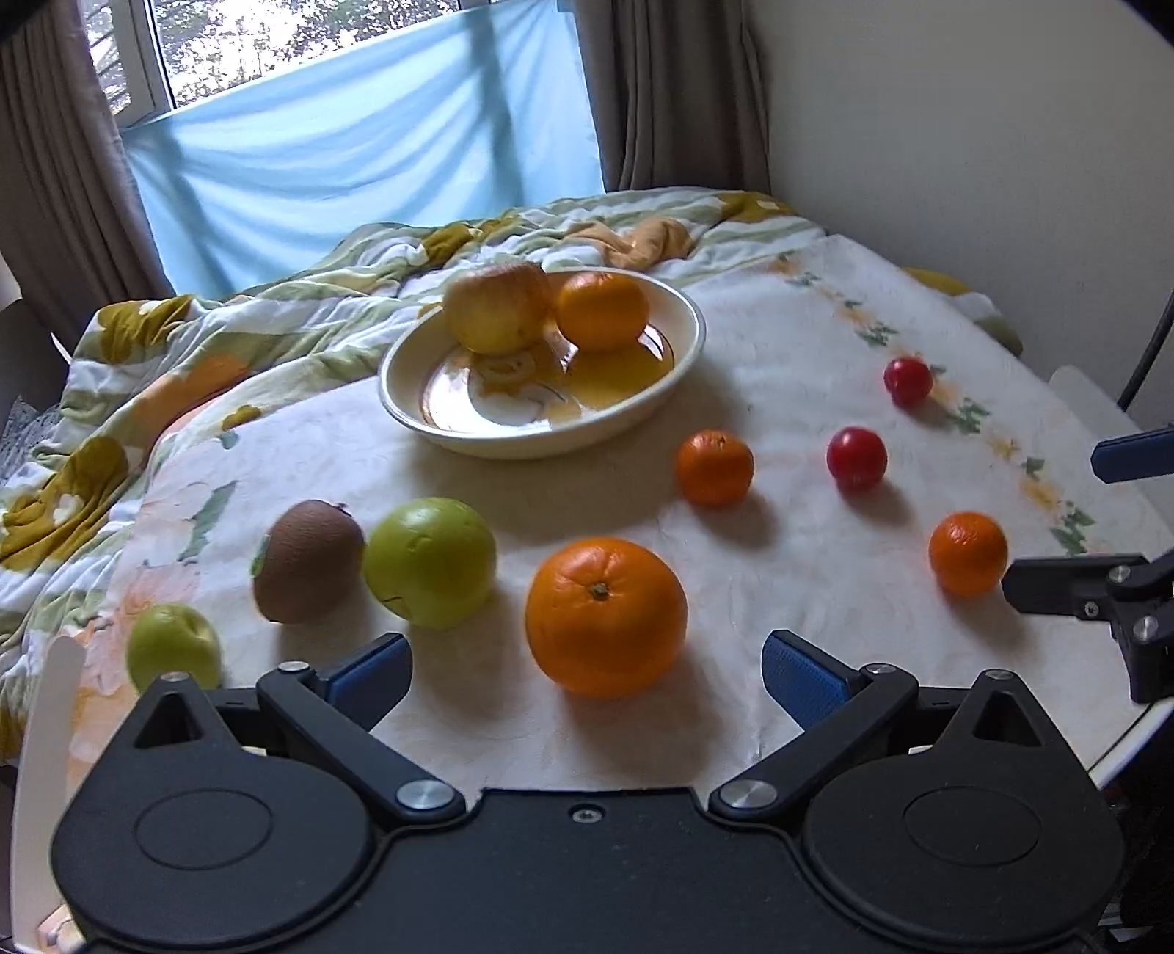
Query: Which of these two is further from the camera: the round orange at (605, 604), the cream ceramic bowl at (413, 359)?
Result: The cream ceramic bowl.
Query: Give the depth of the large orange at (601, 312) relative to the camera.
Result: Roughly 307 mm.
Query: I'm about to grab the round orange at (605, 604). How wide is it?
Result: Roughly 54 mm.
